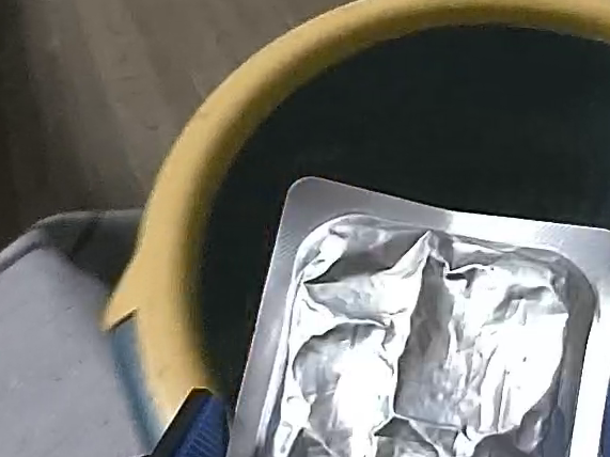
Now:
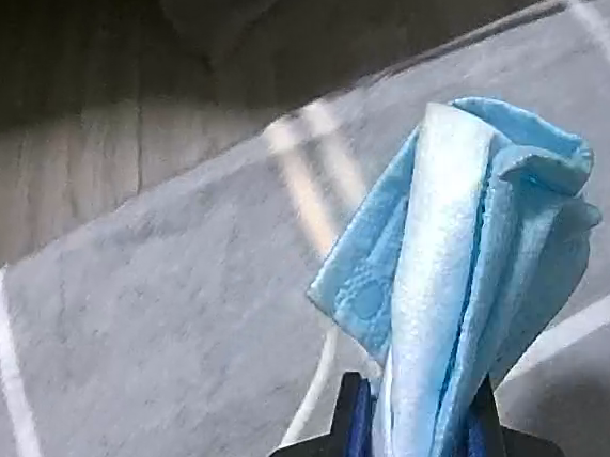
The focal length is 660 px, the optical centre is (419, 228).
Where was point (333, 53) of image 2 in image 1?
out of view
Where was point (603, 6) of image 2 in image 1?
out of view
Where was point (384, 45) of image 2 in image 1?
out of view
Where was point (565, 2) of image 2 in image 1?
out of view
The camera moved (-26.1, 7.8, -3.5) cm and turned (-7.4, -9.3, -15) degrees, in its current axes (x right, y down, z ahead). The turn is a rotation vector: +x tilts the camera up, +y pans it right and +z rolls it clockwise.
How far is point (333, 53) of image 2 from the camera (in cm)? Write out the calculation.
Match in image 1: out of view, so can't triangulate
Estimated depth: about 54.7 cm
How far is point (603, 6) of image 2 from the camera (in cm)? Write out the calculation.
Match in image 1: out of view, so can't triangulate
Estimated depth: about 25.8 cm
